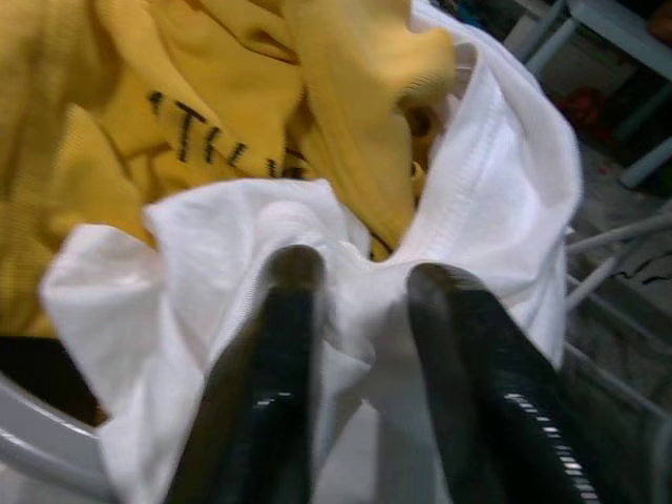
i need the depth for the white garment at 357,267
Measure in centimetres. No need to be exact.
13 centimetres.
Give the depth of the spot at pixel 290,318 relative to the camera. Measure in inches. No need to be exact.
3 inches.
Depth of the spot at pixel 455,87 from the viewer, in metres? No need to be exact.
0.18 metres.
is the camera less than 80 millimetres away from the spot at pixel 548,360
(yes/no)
Yes.
